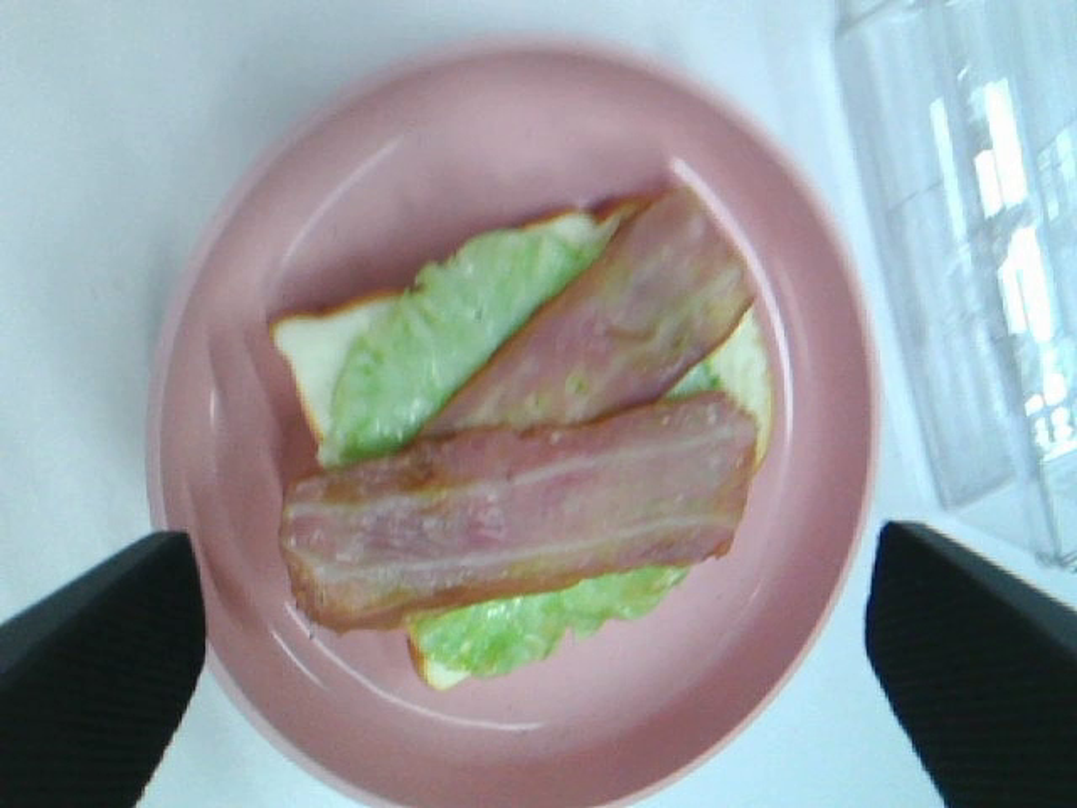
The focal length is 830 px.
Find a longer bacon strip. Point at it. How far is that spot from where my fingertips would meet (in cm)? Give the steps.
Where the fingertips would meet: at (534, 585), depth ≈ 12.1 cm
Longer bacon strip: at (477, 514), depth ≈ 21.9 cm
Forward = object depth - fingertip depth = 21.9 - 12.1 = 9.8 cm
Right of the fingertips ≈ -1.5 cm
Down from the fingertips ≈ 0.7 cm
Straight-line distance = √(forward² + right² + down²) = √(9.8² + (-1.5)² + 0.7²) = 9.9 cm
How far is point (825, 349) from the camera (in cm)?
26.4
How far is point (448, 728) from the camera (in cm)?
24.7
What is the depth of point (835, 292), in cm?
25.5
